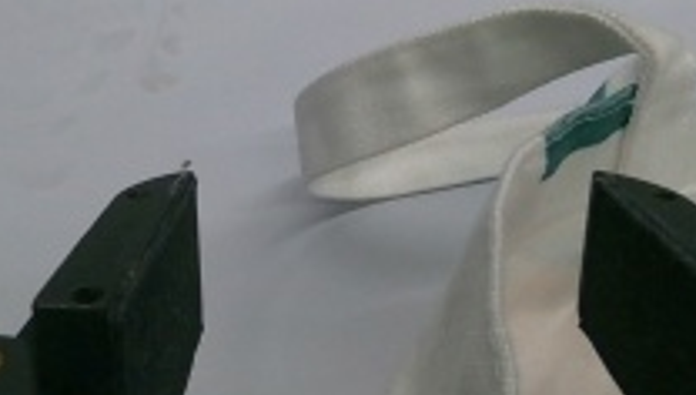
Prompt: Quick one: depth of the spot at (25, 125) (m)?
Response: 0.232

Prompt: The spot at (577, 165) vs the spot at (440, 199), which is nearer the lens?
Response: spot at (577, 165)

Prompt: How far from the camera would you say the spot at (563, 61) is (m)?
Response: 0.162

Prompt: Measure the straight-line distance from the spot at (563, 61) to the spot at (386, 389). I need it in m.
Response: 0.087

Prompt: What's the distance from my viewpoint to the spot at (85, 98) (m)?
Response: 0.243

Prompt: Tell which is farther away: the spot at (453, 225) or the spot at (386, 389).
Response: spot at (453, 225)

